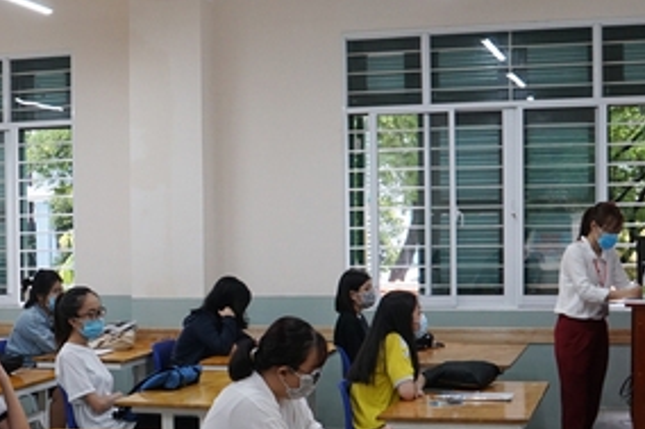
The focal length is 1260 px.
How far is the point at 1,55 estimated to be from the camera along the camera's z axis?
10.2 metres

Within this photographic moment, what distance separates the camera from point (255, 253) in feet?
31.9

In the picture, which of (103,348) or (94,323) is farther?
(103,348)

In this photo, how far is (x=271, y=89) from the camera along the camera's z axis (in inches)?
381

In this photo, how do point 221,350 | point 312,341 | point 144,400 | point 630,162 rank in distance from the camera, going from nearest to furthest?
1. point 312,341
2. point 144,400
3. point 221,350
4. point 630,162

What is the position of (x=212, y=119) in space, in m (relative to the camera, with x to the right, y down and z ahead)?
(-0.85, -0.73, 9.73)

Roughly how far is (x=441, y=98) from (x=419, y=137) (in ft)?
1.06

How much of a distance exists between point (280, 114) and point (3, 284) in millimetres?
2799

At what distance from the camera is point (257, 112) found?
9.71m

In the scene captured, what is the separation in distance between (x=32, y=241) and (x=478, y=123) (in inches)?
147

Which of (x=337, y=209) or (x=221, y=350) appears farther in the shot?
(x=337, y=209)

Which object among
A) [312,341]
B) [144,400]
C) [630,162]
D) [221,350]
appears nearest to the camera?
[312,341]

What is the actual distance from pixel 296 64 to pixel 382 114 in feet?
2.47

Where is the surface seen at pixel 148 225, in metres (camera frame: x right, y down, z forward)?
(-1.34, 0.08, 9.65)

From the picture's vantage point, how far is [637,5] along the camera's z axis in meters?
9.17

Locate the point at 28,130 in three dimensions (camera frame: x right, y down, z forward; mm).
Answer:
(-2413, -695, 10258)

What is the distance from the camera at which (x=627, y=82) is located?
30.4 feet

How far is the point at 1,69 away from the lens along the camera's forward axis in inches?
406

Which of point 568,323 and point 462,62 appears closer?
point 568,323

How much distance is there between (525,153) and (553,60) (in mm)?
682

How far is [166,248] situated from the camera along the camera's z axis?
9.59m

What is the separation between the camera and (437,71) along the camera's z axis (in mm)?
9539

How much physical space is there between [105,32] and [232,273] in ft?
7.09
